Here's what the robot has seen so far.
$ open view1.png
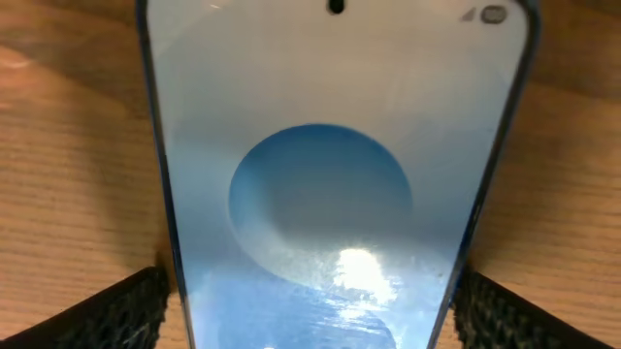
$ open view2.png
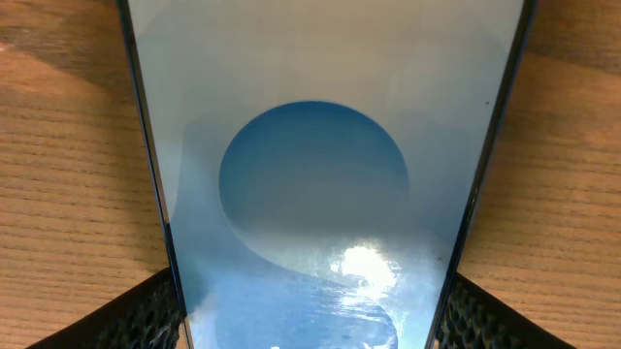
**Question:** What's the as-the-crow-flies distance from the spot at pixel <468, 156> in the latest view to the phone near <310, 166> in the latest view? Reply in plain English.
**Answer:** The segment joining the spot at pixel <468, 156> in the latest view and the phone near <310, 166> in the latest view has a length of 0.034 metres.

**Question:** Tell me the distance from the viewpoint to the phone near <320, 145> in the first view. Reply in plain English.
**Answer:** From the look of it, the phone near <320, 145> in the first view is 0.070 metres from the camera.

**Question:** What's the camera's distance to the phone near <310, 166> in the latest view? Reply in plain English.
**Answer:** The camera depth at the phone near <310, 166> in the latest view is 0.069 metres.

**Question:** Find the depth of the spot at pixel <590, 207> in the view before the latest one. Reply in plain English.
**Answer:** In camera coordinates, the spot at pixel <590, 207> in the view before the latest one has a depth of 0.081 metres.

